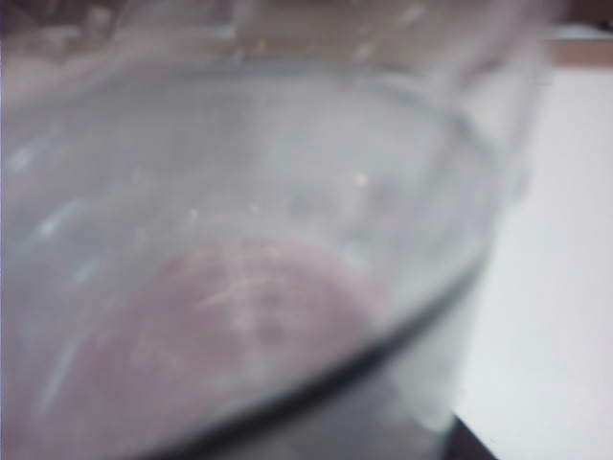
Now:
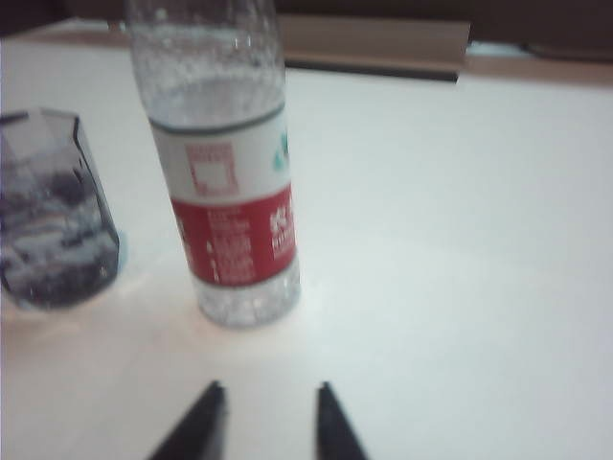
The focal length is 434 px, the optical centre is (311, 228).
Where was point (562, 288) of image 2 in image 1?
out of view
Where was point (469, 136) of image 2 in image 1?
[596, 160]
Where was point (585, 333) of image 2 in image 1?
out of view
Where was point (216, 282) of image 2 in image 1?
out of view
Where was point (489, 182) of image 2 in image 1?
out of view
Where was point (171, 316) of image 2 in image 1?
out of view
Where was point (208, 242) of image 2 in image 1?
out of view
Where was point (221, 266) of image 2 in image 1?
out of view
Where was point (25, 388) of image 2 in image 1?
out of view
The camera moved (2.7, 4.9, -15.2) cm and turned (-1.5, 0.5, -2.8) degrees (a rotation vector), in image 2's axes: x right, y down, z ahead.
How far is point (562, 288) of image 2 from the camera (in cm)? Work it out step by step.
In image 1: out of view, so can't triangulate
Depth by eye ≈ 26.4 cm
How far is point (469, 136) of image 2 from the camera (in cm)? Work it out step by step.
In image 1: (596, 160)
Lens distortion: small
Corrected for the turn = (596, 160) rotated by (1.5, -0.5, 2.8) degrees = (595, 163)
Shift in x = 595 − 469 = 126 px
Pixels from centre = 595 − 311 = 284 px
Depth = (focal length × move right − pixels from centre × move ahead) ÷ shift = (434 × 2.7 − 284 × (-15.2)) ÷ 126 = (1171.8 − (-4316.8)) ÷ 126 = 5488.6 ÷ 126 = 43.6 cm
